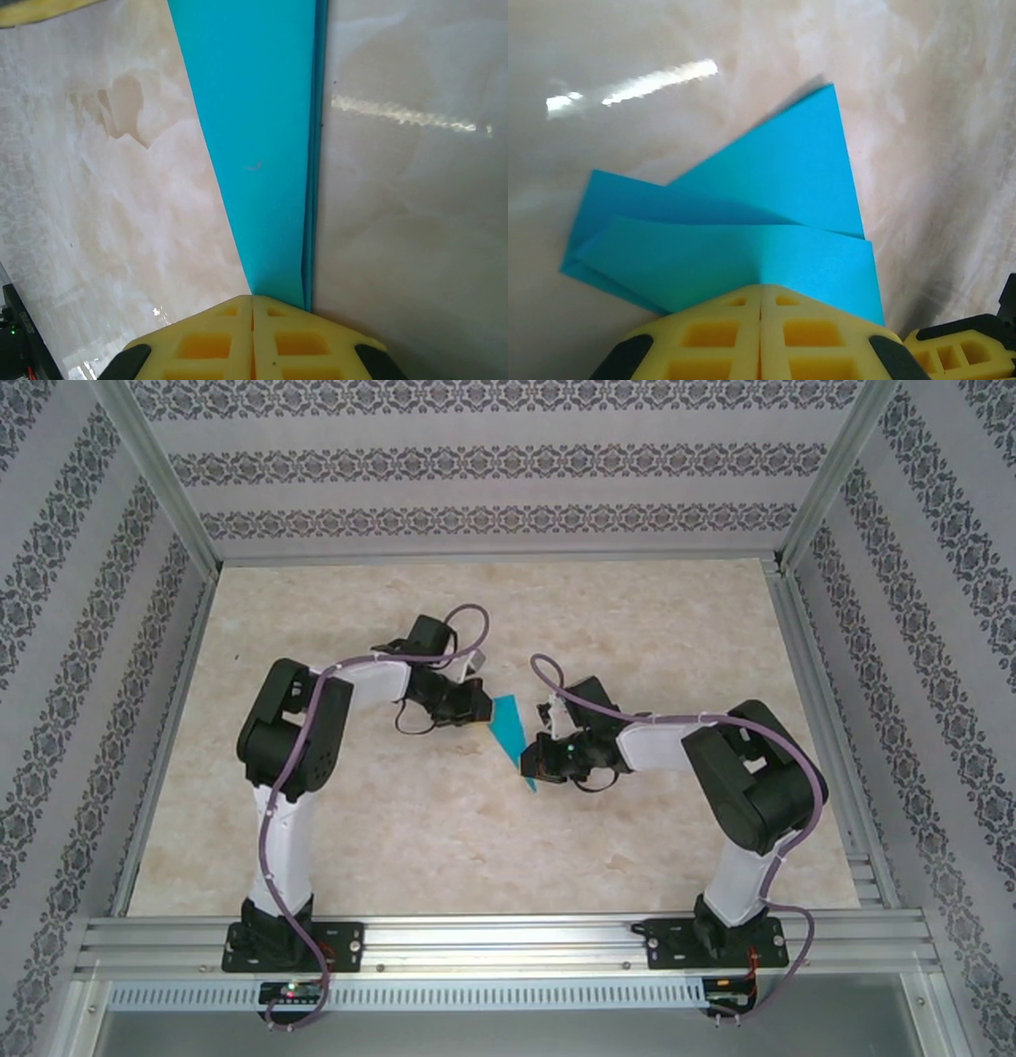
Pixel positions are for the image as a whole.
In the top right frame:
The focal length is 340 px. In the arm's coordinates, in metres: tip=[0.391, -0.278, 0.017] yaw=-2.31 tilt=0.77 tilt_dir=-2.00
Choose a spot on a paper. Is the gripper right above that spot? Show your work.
Paper: at (772, 190)
Where the gripper would land: (758, 298)
Gap right in the picture ≈ 0.004 m
Gap up in the picture ≈ 0.030 m
Picture right, in the arm's axes = (cos(yaw), sin(yaw)) = (cos(-2.31), sin(-2.31)) = (-0.674, -0.739)
Picture up, in the arm's axes = (-sin(yaw), cos(yaw)) = (0.739, -0.674)
Move = gap right × picture right + gap up × picture up = 0.004 × (-0.674, -0.739) + 0.030 × (0.739, -0.674) = (0.019, -0.023) m
New position = tip + move = (0.391, -0.278) + (0.019, -0.023) = (0.410, -0.301) m
Distance to move = √(0.019² + (-0.023)²) = 0.030 m
Lined up (within 0.02 m)? 0.030 ≥ 0.02, so no
